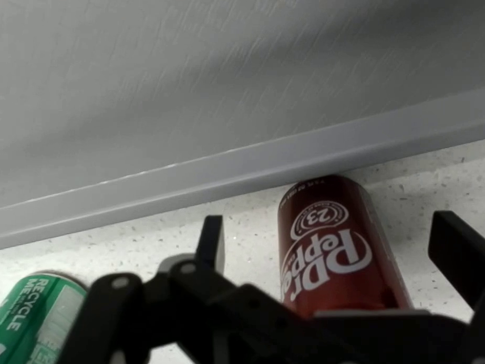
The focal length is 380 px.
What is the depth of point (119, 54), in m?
0.18
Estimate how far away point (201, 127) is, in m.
0.20
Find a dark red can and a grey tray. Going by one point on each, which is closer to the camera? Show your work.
Dark red can: at (339, 271), depth ≈ 15.7 cm
Grey tray: at (112, 111), depth ≈ 20.1 cm
Compare the depths: 15.7 < 20.1
Answer: dark red can
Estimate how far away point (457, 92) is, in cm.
19.1
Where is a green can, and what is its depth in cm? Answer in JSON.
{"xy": [14, 350], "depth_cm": 21.9}
